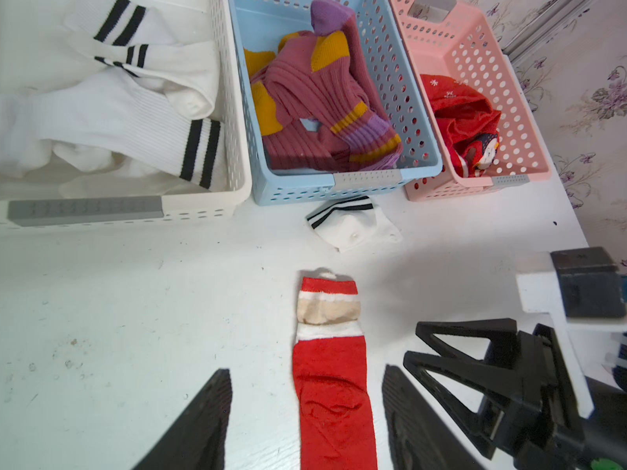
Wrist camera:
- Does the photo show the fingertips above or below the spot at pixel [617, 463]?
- The fingertips appear above the spot at pixel [617, 463] in the photo.
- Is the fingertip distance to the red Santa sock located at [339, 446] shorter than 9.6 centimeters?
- No.
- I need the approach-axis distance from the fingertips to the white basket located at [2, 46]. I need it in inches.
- Around 9.2 inches to go.
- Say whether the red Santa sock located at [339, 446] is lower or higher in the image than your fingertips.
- The red Santa sock located at [339, 446] is lower in the image.
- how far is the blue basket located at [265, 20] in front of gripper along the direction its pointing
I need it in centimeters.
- Roughly 39.4 centimeters.
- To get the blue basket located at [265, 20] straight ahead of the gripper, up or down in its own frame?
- For pointing at the blue basket located at [265, 20], the required vertical shift in the end effector's frame is up.
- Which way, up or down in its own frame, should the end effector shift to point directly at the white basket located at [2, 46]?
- In the tool frame, pointing straight at the white basket located at [2, 46] requires the gripper to move up.
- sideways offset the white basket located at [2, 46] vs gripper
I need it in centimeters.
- Around 28.9 centimeters to the left.
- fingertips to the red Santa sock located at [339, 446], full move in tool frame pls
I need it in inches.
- The gripper should go 1.1 inches to the right, 7.9 inches down and 3.1 inches forward.
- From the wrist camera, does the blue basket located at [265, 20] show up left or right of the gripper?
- From what I can see, left.
